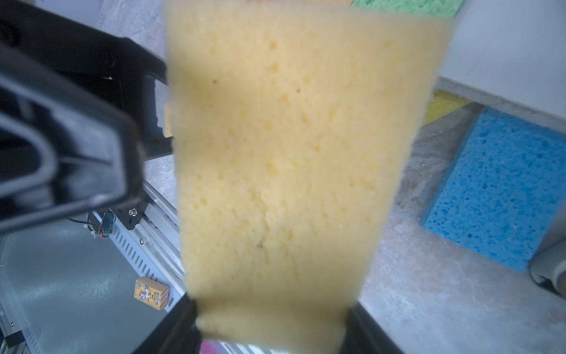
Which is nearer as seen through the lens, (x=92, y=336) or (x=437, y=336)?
(x=437, y=336)

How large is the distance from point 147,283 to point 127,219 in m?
0.11

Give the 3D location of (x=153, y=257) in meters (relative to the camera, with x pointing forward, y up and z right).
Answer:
(0.341, -0.129, -0.201)

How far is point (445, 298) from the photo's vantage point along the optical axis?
202 millimetres

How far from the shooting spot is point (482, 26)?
15.3 centimetres

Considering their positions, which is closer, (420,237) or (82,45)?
(82,45)

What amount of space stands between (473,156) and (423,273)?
120mm

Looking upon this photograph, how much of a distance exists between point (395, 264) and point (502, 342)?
102mm

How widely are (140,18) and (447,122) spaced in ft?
1.75

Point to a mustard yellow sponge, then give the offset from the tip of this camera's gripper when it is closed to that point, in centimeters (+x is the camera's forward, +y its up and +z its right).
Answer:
[291, 153], offset (-3.8, 5.7, 0.5)

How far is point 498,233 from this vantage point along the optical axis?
7.08 inches

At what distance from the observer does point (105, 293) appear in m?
0.38

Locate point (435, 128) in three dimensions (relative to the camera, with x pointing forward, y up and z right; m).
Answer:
(0.211, 0.048, 0.176)

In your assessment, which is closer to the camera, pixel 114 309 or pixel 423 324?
pixel 423 324

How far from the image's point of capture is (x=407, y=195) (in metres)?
0.22

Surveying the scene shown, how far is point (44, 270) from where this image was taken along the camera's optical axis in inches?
18.02

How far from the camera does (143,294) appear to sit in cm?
32.4

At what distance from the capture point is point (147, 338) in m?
0.06
